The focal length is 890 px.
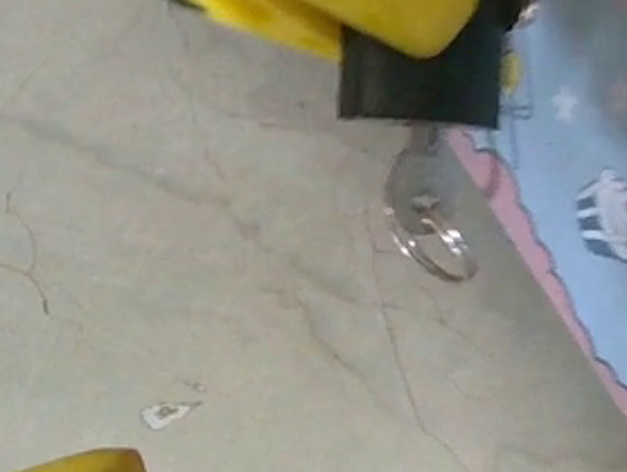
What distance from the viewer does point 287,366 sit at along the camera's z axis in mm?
204

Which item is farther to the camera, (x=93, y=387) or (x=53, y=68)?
(x=53, y=68)

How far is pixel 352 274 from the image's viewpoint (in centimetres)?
21.5

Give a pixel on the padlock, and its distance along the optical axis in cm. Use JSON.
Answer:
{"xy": [422, 80], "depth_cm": 14.9}

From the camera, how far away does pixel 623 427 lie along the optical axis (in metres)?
0.193

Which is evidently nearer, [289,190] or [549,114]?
[549,114]

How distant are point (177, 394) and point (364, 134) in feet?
0.270

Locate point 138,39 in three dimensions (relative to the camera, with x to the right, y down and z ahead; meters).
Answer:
(-0.048, -0.056, 0.256)

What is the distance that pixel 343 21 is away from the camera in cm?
14.8

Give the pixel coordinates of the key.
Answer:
[416,165]

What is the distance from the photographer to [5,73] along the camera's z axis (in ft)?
0.823

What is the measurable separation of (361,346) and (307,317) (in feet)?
0.047

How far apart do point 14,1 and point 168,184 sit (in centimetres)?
8.1

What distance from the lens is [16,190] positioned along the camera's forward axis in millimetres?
231

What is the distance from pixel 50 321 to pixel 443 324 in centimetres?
8.8

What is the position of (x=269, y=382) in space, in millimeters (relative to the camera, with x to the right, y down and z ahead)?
(-9, 32, 202)

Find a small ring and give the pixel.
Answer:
[434,242]

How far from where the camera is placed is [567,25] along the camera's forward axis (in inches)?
6.32

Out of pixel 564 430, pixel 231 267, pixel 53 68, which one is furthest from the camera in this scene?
pixel 53 68

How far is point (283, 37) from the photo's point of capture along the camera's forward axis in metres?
0.159
